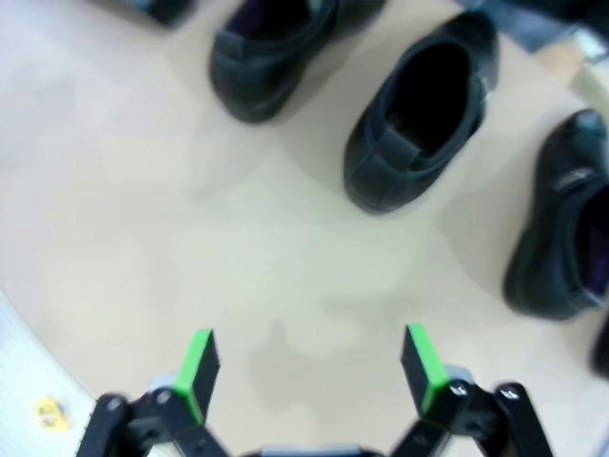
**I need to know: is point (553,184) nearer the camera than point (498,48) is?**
yep

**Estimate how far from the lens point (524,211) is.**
0.291 metres

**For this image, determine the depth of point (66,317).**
0.276 metres

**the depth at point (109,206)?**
0.290 metres

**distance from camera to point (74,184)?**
0.293 metres

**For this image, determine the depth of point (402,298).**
0.280 metres

